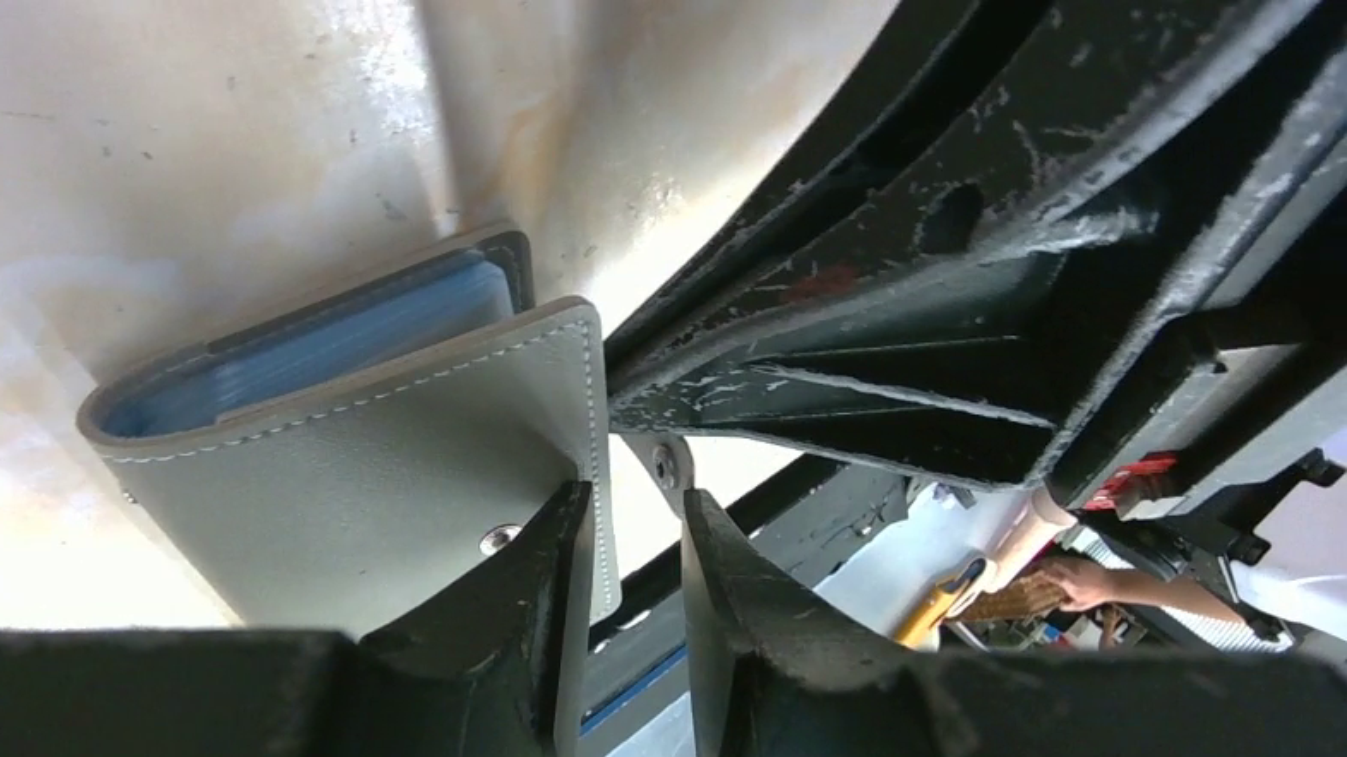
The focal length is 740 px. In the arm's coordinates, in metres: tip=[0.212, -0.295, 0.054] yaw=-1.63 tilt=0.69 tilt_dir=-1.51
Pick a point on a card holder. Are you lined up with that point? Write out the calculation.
Card holder: at (335, 444)
Going straight down, the gripper lands at: (520, 395)
Gap right in the picture ≈ -0.044 m
Gap up in the picture ≈ 0.034 m, after correcting for the viewing angle (in raw pixels, the point is below the landing spot)
Picture right, in the arm's axes = (cos(yaw), sin(yaw)) = (cos(-1.63), sin(-1.63)) = (-0.059, -0.998)
Picture up, in the arm's axes = (-sin(yaw), cos(yaw)) = (0.998, -0.059)
Move = gap right × picture right + gap up × picture up = -0.044 × (-0.059, -0.998) + 0.034 × (0.998, -0.059) = (0.037, 0.042) m
New position = tip + move = (0.212, -0.295) + (0.037, 0.042) = (0.249, -0.253) m
Distance to move = √(0.037² + 0.042²) = 0.056 m
Lined up (within 0.02 m)? 0.056 ≥ 0.02, so no
